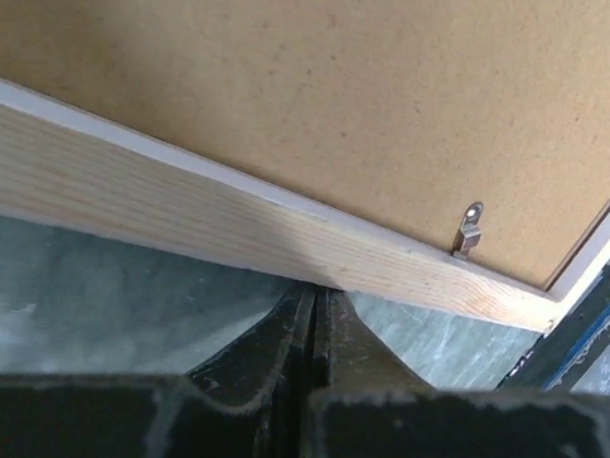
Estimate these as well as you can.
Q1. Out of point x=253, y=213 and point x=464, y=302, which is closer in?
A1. point x=253, y=213

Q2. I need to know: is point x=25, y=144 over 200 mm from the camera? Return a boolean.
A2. false

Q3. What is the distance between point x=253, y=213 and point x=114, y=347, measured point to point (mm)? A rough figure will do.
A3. 48 mm

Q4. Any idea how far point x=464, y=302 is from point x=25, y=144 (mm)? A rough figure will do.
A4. 137 mm

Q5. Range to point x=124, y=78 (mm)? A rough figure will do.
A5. 87 mm

